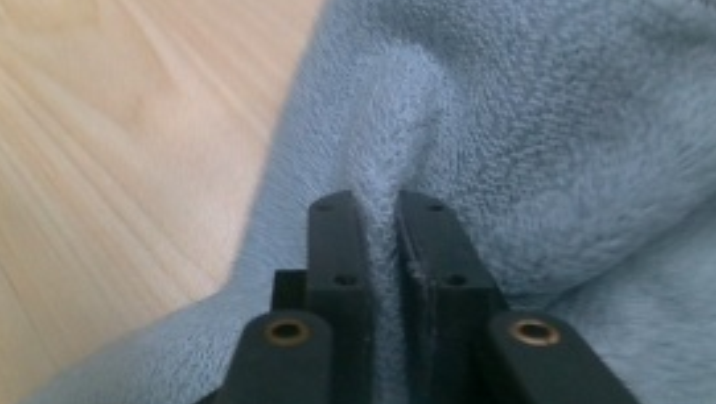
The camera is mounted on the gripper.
how far the blue towel at (611, 154) from pixel (215, 370)
Answer in centimetres. -> 9.3
Is the blue towel at (611, 154) out past 5 centimeters from the camera? -> yes
Range to pixel (714, 378) in centimetres? -> 10.7
Is pixel (608, 389) or is pixel (62, 336) the farther one from the camera? -> pixel (62, 336)
Between pixel (215, 370) and pixel (484, 109), how much farther out is the latter in centimetres? -> 2.8
Compared with pixel (645, 326), is pixel (88, 297) closer to the camera? -> no
